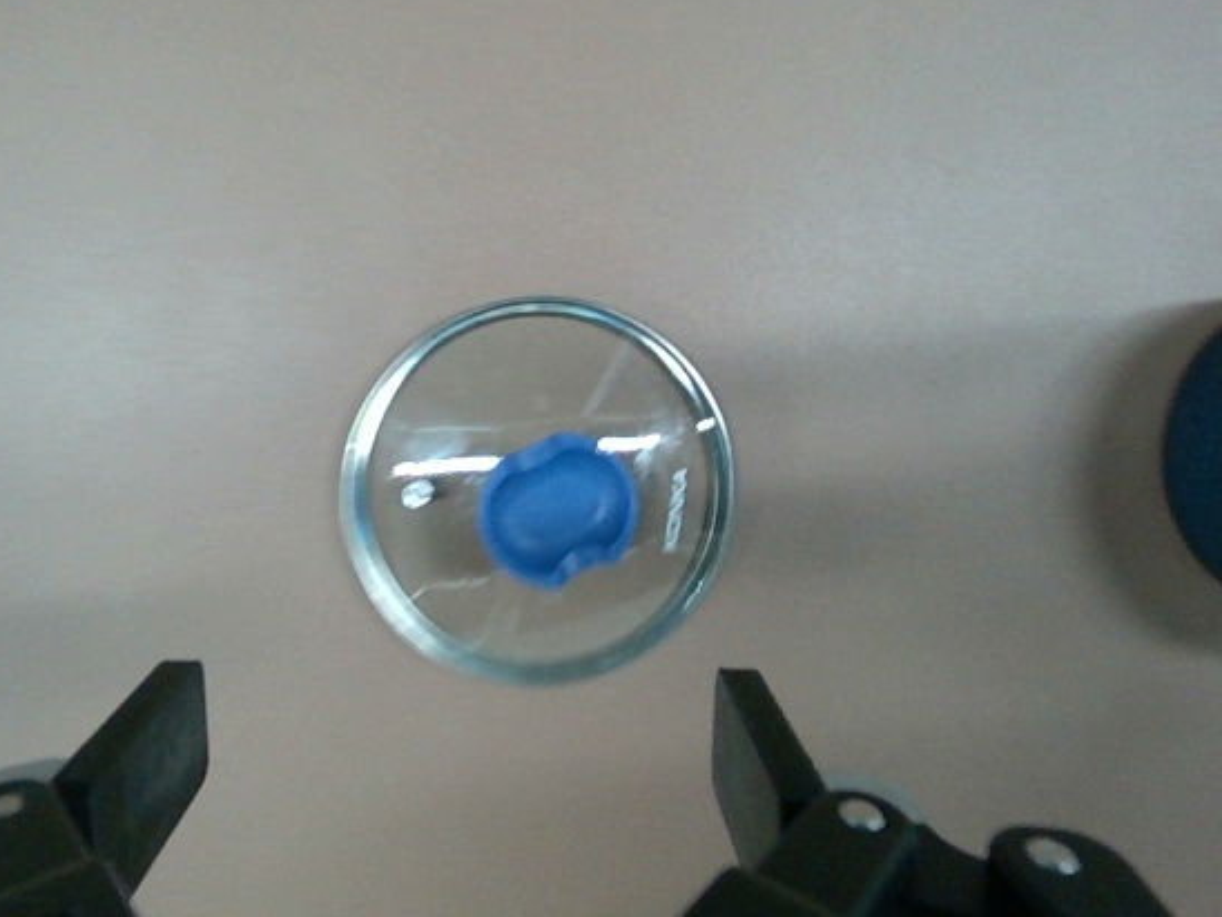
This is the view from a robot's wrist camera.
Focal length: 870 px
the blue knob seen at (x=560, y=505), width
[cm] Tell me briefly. About 6.4 centimetres across.
